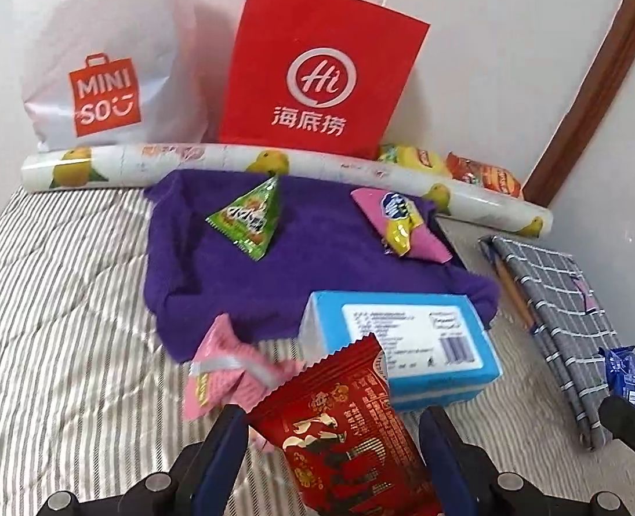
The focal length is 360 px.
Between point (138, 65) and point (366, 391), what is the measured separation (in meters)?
0.41

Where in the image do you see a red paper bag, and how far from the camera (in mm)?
(322,69), 404 mm

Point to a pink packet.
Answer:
(229,377)

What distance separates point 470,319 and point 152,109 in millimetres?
414

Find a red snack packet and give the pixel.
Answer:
(345, 464)

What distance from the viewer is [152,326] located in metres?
0.28

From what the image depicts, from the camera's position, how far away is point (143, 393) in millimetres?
231

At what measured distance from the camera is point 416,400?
257 millimetres

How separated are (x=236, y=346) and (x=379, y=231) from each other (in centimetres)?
24.5

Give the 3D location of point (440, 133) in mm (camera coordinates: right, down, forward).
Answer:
(233, -250, 639)

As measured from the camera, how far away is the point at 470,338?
28.0cm

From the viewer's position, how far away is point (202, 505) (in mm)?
61

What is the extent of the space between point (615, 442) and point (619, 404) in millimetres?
346

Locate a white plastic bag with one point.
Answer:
[108,40]

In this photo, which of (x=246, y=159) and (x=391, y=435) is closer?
(x=391, y=435)

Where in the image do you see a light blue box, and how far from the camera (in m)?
(398, 342), 0.255 m

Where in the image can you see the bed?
[21,324]

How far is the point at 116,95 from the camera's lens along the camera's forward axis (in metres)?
0.34

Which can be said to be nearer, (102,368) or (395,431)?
(395,431)

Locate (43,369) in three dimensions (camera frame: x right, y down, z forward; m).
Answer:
(-0.225, 0.077, 0.215)

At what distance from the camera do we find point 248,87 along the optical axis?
410mm

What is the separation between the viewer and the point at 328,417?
0.10 meters

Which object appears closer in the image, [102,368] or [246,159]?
[102,368]
